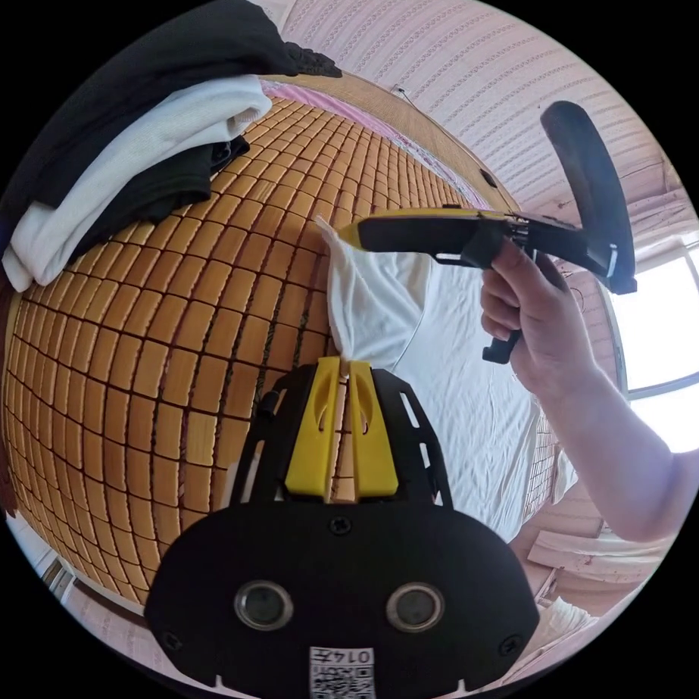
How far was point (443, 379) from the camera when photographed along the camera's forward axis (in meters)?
0.243

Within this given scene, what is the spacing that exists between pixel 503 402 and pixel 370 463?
14.53 inches

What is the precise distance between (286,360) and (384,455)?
0.381ft

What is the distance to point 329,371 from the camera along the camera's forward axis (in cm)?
10.8

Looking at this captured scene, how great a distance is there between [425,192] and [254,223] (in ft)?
1.191

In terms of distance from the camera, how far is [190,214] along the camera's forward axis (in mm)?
144

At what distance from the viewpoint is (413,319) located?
0.231 meters

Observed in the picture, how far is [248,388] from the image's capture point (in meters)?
0.145

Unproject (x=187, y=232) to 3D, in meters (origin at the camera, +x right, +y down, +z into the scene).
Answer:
(-0.145, -0.106, 0.142)

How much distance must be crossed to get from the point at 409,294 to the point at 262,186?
0.207 metres

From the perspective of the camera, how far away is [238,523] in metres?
0.041

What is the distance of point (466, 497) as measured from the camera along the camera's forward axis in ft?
0.737

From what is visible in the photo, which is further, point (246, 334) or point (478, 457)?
point (478, 457)

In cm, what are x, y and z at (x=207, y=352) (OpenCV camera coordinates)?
(-10.3, 0.1, 13.6)

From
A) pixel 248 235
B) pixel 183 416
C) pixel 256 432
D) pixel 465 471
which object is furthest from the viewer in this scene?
pixel 465 471

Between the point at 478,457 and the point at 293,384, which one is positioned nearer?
the point at 293,384

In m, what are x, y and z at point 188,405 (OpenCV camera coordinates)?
(-0.114, 0.038, 0.121)

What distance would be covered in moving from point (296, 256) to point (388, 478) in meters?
0.190

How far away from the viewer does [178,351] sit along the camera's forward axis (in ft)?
0.412

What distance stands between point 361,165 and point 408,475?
401mm

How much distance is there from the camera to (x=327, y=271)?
197 millimetres

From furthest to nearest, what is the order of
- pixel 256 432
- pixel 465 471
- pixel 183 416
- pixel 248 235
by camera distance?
pixel 465 471
pixel 248 235
pixel 183 416
pixel 256 432

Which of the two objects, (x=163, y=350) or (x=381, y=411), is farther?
(x=163, y=350)
